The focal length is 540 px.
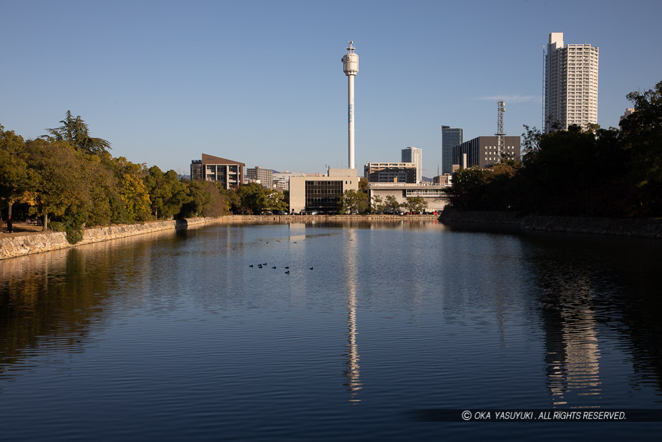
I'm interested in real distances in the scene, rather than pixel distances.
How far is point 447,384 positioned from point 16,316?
1291 cm

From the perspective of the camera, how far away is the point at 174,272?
27.4 m

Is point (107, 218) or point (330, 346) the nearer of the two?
point (330, 346)

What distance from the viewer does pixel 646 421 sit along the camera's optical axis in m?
7.95

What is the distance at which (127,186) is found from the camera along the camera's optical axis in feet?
203

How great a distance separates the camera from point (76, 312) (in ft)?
53.9

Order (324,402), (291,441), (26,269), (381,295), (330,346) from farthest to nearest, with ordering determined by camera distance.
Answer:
(26,269), (381,295), (330,346), (324,402), (291,441)

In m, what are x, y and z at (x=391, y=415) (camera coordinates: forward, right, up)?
(8.27, 0.93, -3.01)

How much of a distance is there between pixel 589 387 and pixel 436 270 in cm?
1837

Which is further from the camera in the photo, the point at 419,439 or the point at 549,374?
the point at 549,374

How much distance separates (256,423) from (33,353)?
6757mm

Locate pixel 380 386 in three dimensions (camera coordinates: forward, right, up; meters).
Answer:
(9.58, 0.89, -2.96)

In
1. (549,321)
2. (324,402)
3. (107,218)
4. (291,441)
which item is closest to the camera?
(291,441)

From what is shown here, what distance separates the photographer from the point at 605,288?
2036 cm

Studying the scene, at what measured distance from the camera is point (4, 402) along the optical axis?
8961mm

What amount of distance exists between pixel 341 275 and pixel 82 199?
23.1 m

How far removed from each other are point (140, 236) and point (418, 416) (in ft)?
188

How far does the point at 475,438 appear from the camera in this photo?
7.58m

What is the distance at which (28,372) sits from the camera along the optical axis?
34.7 ft

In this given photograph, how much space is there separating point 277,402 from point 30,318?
34.1 feet

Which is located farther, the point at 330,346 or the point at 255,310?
the point at 255,310

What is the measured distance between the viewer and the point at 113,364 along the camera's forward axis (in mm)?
11086

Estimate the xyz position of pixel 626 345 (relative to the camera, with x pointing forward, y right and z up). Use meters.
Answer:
(12.09, 6.67, -2.80)
